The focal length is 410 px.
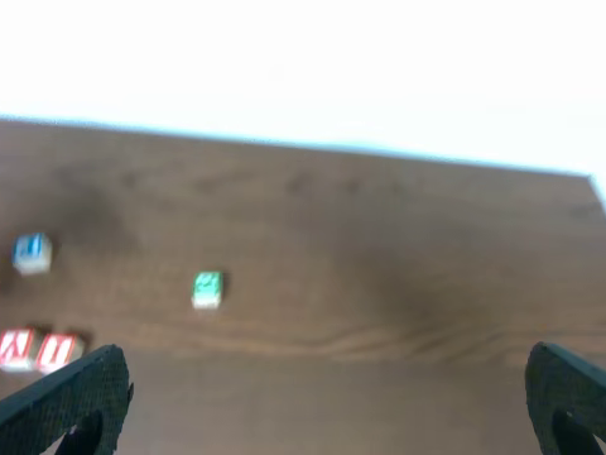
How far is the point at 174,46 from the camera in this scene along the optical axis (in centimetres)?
57.4

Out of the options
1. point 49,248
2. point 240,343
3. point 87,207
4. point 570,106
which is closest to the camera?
point 240,343

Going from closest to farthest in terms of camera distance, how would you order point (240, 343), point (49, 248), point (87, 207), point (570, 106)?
point (240, 343) → point (49, 248) → point (87, 207) → point (570, 106)

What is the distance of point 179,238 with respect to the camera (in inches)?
22.14

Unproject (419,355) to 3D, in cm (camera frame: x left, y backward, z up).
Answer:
(-14.7, -50.8, -16.1)

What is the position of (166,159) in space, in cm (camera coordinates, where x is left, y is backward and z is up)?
(20.9, -63.5, 10.3)

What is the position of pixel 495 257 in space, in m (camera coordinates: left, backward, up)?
(-0.290, -0.603, -0.045)

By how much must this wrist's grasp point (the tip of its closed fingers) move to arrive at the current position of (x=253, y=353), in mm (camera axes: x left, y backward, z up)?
(62, -393, -114)

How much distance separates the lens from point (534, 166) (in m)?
0.726

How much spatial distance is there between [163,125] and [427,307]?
1.655 feet

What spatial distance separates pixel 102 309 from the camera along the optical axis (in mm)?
498

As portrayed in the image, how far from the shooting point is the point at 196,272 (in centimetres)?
53.8

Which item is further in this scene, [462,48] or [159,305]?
[462,48]

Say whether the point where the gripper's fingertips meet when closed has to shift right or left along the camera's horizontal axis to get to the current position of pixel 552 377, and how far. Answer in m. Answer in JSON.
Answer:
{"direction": "right", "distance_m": 0.047}

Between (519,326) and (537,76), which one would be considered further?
(537,76)

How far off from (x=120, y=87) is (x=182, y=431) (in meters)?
0.494

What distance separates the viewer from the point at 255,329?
50.4 centimetres

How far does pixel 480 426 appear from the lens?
468mm

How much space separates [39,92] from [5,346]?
0.404 meters

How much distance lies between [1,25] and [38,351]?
43.5cm

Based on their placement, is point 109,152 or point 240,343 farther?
point 109,152

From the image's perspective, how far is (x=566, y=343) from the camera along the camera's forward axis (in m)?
0.538

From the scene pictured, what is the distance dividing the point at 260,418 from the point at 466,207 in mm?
442

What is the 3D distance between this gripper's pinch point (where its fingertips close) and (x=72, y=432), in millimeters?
53

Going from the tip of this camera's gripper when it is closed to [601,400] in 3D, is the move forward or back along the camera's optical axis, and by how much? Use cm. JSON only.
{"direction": "back", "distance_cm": 2.7}

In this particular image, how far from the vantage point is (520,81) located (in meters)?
0.595

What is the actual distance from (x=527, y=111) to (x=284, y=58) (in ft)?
1.284
